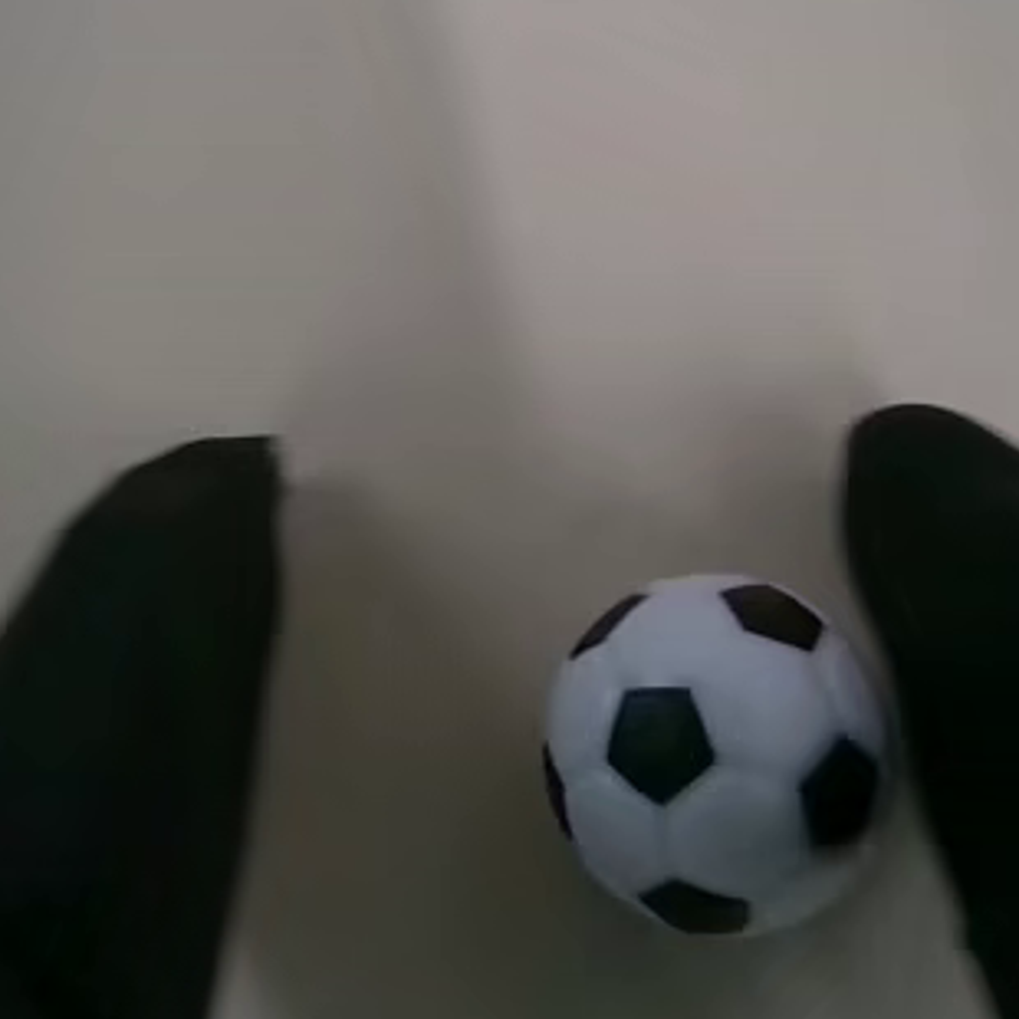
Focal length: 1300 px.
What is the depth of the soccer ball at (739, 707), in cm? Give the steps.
True span ≈ 2.2 cm
Edges: (638, 910), (794, 598)
Span in the image = √((794 − 638)² + (910 − 598)²) = 349 px
Depth = focal length × true span / span in the image = 1300 × 2.2 / 349 = 8.2 cm
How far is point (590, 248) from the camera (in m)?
0.12
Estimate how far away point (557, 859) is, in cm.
9.0
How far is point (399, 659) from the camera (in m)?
0.10
